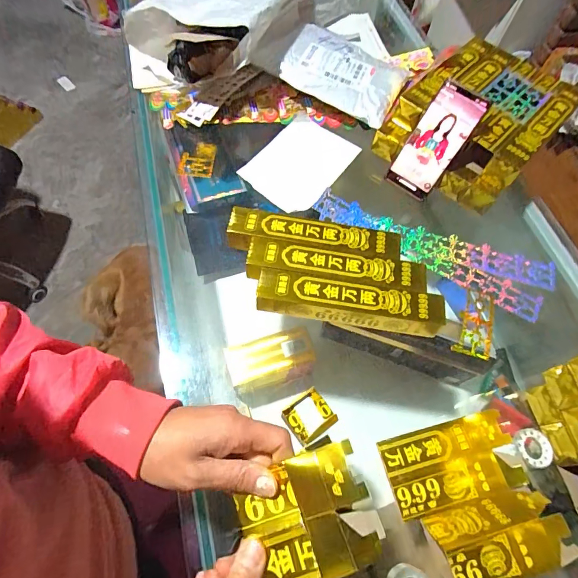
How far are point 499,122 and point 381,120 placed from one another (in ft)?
0.575

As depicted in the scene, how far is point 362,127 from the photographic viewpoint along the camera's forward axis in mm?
634

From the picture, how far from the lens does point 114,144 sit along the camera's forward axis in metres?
1.844

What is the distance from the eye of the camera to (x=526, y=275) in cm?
53.6

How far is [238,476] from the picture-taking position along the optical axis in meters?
0.271

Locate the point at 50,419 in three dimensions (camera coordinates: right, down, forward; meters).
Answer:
(-0.164, 0.090, 0.258)

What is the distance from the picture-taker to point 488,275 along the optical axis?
52.6cm

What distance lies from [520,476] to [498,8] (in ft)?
4.574

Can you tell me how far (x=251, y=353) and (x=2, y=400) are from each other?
390 mm

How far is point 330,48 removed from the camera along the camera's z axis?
2.157ft

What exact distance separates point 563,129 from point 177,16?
46.19 inches

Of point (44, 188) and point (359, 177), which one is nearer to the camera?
point (359, 177)

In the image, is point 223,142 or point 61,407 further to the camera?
point 223,142

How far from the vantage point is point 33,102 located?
6.141 ft

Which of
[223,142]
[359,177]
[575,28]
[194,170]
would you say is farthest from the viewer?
[575,28]

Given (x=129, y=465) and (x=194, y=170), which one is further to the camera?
(x=194, y=170)

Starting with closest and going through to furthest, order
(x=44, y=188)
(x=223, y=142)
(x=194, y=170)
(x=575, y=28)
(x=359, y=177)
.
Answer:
(x=194, y=170) → (x=359, y=177) → (x=223, y=142) → (x=575, y=28) → (x=44, y=188)

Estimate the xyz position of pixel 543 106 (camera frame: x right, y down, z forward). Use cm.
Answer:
(37.6, -26.9, 55.4)

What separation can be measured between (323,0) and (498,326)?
0.703m

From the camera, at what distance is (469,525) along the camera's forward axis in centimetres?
37.7

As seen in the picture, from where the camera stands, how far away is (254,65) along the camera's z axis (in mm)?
648

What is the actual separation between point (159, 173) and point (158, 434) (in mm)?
692

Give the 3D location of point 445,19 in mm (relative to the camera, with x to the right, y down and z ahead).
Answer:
(638, -1099, 1528)
